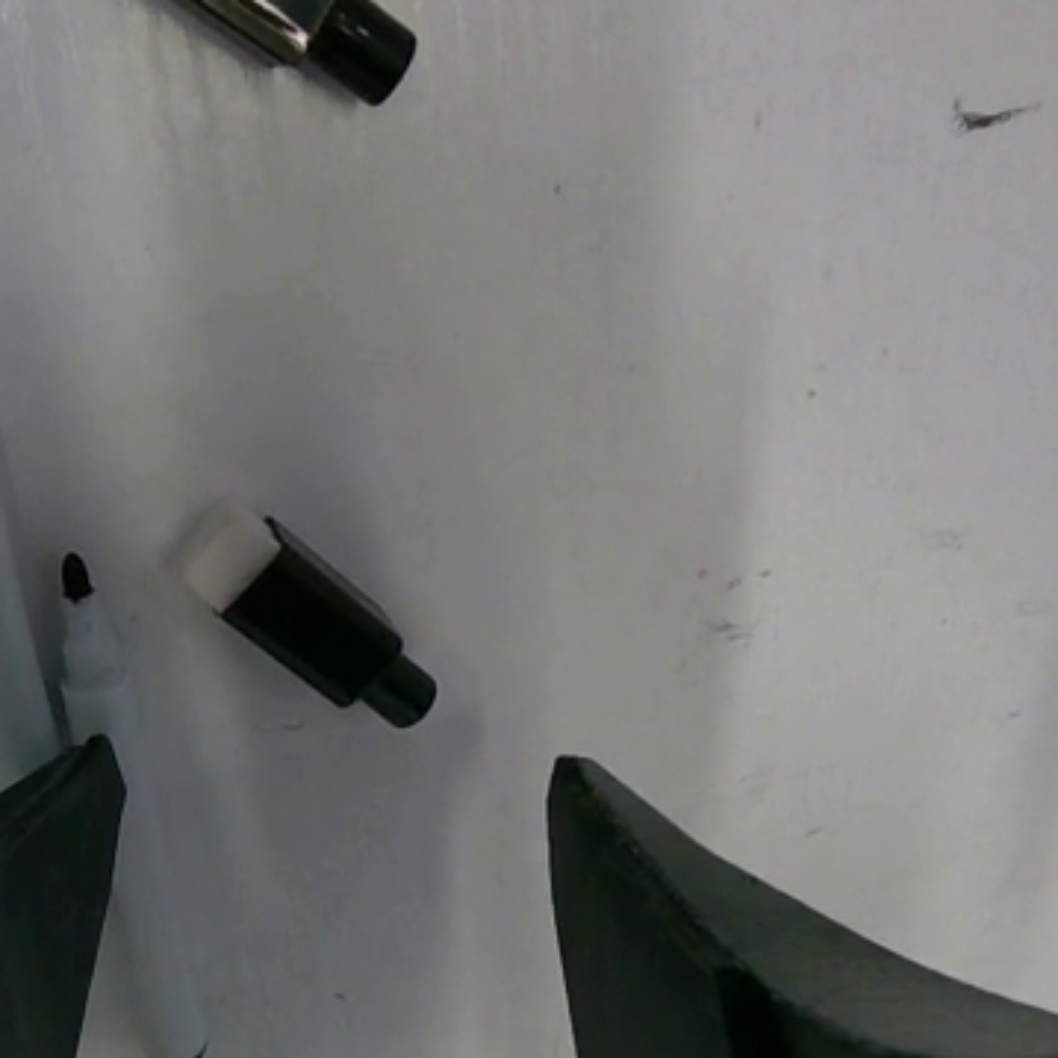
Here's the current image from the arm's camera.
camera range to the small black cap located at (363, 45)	12 centimeters
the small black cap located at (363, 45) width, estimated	1 centimeter
